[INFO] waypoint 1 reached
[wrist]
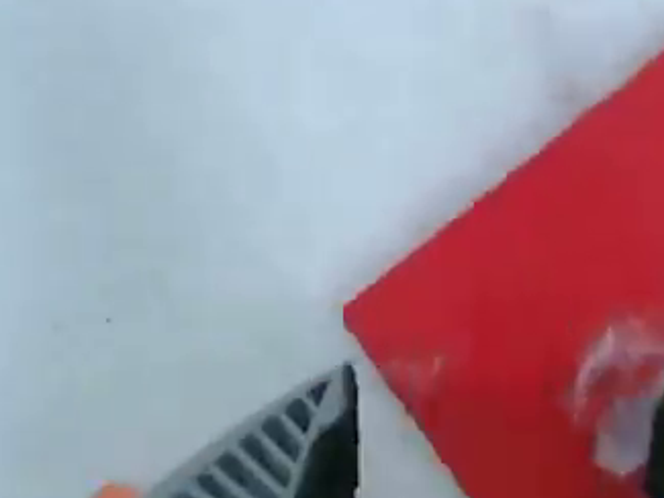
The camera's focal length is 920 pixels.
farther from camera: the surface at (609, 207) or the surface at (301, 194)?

the surface at (301, 194)

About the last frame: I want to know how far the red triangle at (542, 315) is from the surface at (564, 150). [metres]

about 0.024 m

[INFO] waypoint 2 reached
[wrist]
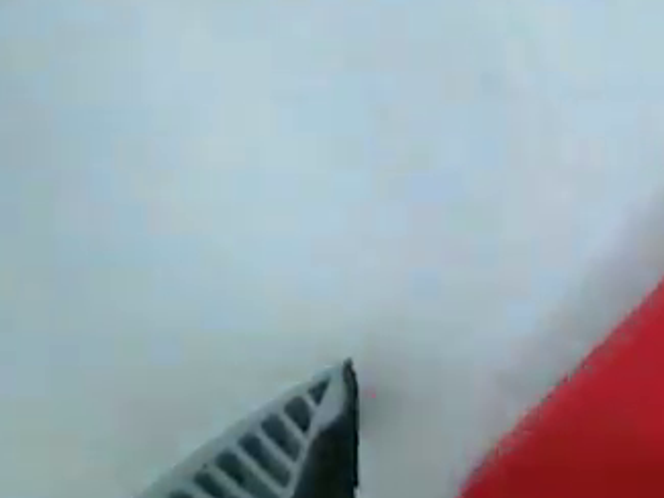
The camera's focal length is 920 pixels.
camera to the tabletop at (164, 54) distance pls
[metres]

about 0.117 m

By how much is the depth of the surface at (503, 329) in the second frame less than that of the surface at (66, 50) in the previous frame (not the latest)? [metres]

0.039 m

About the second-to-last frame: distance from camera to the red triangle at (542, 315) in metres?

about 0.130 m

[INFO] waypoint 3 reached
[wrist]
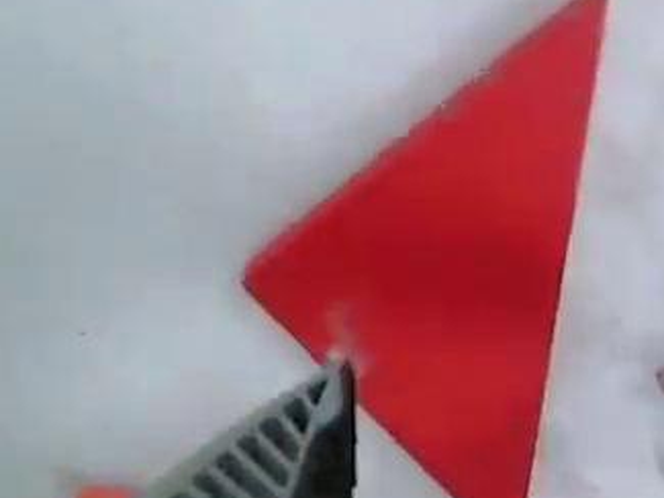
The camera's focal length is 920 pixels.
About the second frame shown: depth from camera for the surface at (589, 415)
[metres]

about 0.115 m

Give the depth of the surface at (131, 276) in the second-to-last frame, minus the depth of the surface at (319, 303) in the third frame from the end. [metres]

-0.023 m

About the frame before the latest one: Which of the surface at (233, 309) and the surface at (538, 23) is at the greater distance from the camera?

the surface at (233, 309)

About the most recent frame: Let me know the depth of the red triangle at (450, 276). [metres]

about 0.147 m

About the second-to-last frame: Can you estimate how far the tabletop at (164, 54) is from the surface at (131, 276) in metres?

about 0.030 m

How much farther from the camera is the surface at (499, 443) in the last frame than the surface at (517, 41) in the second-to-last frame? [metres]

0.054 m

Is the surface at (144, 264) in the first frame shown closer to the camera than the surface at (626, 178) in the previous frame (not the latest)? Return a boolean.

false

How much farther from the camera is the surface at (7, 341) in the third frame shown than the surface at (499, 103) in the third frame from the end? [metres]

0.028 m

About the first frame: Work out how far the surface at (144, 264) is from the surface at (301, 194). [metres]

about 0.032 m

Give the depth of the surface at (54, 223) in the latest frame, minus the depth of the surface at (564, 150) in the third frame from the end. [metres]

0.022 m

